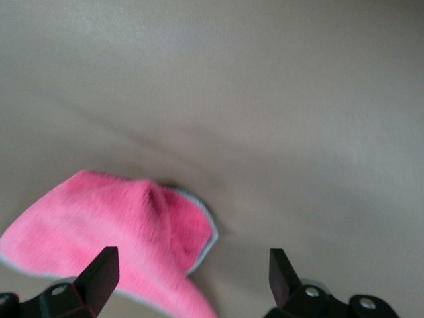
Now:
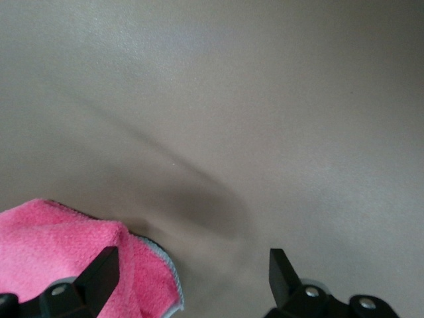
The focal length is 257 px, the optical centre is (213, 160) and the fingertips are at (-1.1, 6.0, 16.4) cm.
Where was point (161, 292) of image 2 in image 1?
[198, 231]
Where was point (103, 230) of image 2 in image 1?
[135, 188]
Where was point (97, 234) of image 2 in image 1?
[132, 192]
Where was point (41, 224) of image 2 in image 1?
[89, 189]
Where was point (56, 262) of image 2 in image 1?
[104, 218]
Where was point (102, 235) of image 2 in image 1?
[135, 193]
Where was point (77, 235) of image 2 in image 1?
[117, 195]
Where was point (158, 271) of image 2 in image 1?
[191, 213]
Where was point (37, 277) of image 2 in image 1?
[95, 231]
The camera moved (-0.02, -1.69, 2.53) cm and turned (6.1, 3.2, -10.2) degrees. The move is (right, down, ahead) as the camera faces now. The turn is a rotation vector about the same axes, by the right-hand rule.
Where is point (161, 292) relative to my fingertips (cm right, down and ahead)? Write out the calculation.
In image 1: (198, 231)
Lens distortion: small
Corrected for the turn = (198, 231) rotated by (-6.1, -3.2, 10.2) degrees = (167, 257)
Parallax in y = 257 - 292 = -35 px
Pixels from centre = 257 - 160 = 97 px
Depth = (focal length × move down - pixels from centre × move ahead) / parallax = (257 × (-1.69) - 97 × 2.53) / (-35) = (-434.33 - 245.41) / (-35) = -679.74 / (-35) = 19.4 cm
Right of the camera = (x - centre x) × depth / focal length = (161 - 213) × 19.4 / 257 = -3.9 cm
Down from the camera = (y - centre y) × depth / focal length = (292 - 160) × 19.4 / 257 = 10.0 cm
From the fingertips = (right, down, depth) - fingertips = (-3.9, 10.0, 19.4) - (-1.1, 6.0, 16.4) = (-2.8, 4.0, 3.0) cm
If I closed now, would that point be between the fingertips? no
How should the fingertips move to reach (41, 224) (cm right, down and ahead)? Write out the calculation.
In image 1: (89, 189)
Lens distortion: small
Corrected for the turn = (89, 189) rotated by (-6.1, -3.2, 10.2) degrees = (63, 193)
Parallax in y = 193 - 224 = -31 px
Pixels from centre = 193 - 160 = 33 px
Depth = (focal length × move down - pixels from centre × move ahead) / parallax = (257 × (-1.69) - 33 × 2.53) / (-31) = (-434.33 - 83.49) / (-31) = -517.82 / (-31) = 16.7 cm
Right of the camera ≈ -11.3 cm
Down from the camera ≈ 4.3 cm
From the fingertips = (right, down, depth) - fingertips = (-11.3, 4.3, 16.7) - (-1.1, 6.0, 16.4) = (-10.2, -1.7, 0.3) cm
If I closed now, would that point be between the fingertips? no
